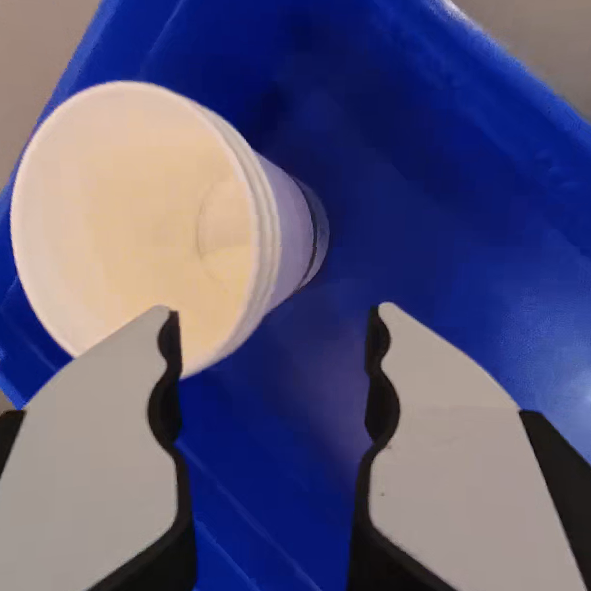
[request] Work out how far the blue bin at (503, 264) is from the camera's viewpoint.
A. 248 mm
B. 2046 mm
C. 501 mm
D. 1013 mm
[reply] A
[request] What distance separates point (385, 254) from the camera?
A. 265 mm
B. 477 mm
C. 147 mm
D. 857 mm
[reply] A
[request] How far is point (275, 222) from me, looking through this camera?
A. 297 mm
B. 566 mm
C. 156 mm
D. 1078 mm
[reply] C
